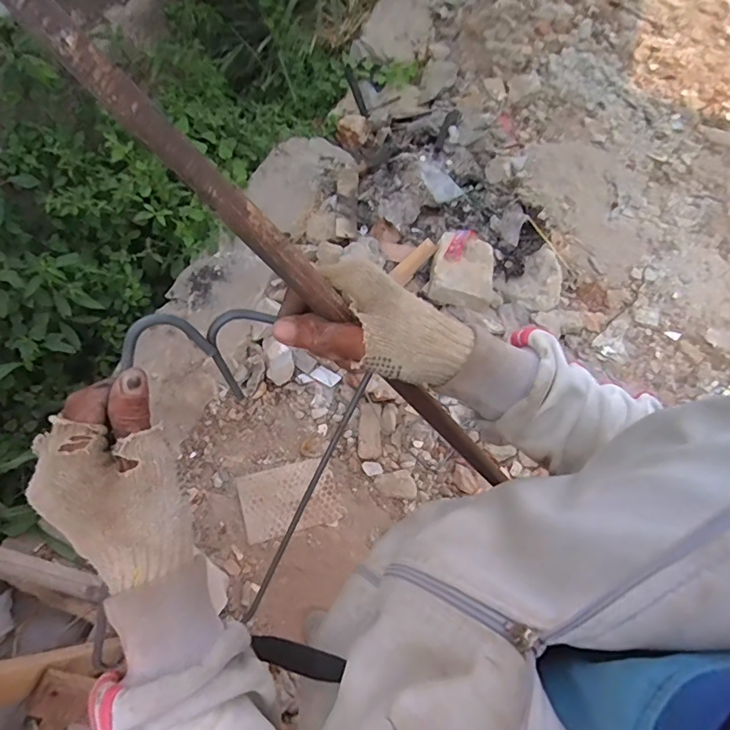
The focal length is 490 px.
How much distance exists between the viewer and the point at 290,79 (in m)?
2.540

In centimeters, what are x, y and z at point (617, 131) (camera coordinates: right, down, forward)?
(121.2, -112.2, 235.9)

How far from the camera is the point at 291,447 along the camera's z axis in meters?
1.515

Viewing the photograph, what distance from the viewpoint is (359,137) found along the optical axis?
2.218 metres

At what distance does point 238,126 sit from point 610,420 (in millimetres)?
2393

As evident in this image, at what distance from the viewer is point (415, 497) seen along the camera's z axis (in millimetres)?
1450

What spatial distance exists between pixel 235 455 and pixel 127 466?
1.212m

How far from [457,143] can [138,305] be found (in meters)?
1.390

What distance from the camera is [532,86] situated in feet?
7.572

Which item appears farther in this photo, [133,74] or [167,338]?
[133,74]

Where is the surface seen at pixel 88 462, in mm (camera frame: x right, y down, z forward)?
(-160, 57, 284)

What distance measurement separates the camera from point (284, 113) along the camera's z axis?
244.1 centimetres

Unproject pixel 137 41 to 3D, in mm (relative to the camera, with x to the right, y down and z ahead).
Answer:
(-925, -1315, 1993)

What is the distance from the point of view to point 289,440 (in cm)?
152.9

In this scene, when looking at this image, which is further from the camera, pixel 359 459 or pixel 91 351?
pixel 91 351

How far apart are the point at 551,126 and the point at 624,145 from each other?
1.307 feet

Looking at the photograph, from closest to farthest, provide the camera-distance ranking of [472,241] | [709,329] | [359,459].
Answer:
1. [359,459]
2. [472,241]
3. [709,329]

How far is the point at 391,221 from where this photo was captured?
1763 millimetres

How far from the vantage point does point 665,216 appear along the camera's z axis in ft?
7.119

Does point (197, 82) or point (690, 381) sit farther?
point (197, 82)

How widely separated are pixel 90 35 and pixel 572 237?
2002mm

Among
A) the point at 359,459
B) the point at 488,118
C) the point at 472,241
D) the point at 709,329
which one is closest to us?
the point at 359,459

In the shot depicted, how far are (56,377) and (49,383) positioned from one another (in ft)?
0.101
